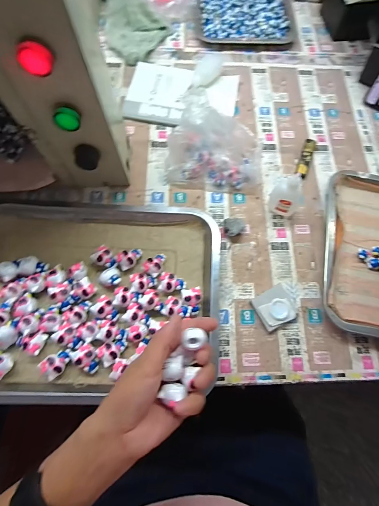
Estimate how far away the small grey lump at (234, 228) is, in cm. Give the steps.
Edge pixels: (222, 227), (246, 227)
True size ≈ 3.6 cm
Size in the image = 246 − 222 = 24 px
Focal length ≈ 280 px
Depth = focal length × true size ÷ size in the image = 280 × 3.6 ÷ 24 = 42.0 cm
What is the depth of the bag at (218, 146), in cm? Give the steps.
Edge pixels: (203, 90), (203, 189)
True size ≈ 15.1 cm
Size in the image = 189 − 90 = 99 px
Depth = focal length × true size ÷ size in the image = 280 × 15.1 ÷ 99 = 42.7 cm
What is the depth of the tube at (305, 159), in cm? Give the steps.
Edge pixels: (312, 139), (299, 177)
True size ≈ 6.9 cm
Size in the image = √((312 − 299)² + (177 − 139)²) = 40 px
Depth = focal length × true size ÷ size in the image = 280 × 6.9 ÷ 40 = 48.3 cm
